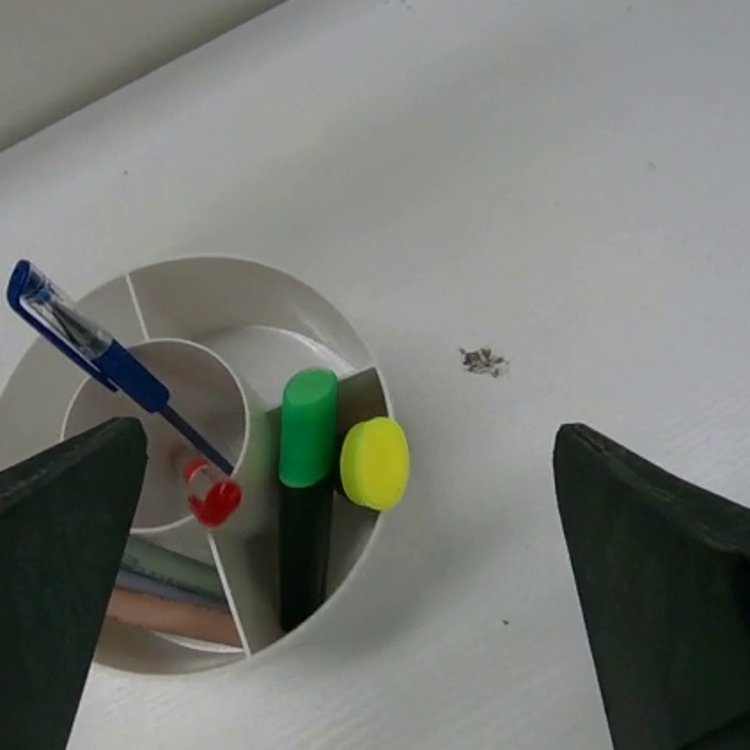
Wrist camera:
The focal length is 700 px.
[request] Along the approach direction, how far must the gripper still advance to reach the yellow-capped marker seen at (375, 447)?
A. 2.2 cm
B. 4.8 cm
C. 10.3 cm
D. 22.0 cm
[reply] A.
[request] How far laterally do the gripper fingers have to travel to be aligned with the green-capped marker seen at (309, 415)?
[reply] 1.4 cm left
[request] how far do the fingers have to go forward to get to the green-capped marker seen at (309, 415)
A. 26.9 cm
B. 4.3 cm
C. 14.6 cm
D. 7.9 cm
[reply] B.
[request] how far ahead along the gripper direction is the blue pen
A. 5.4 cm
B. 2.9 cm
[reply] A.
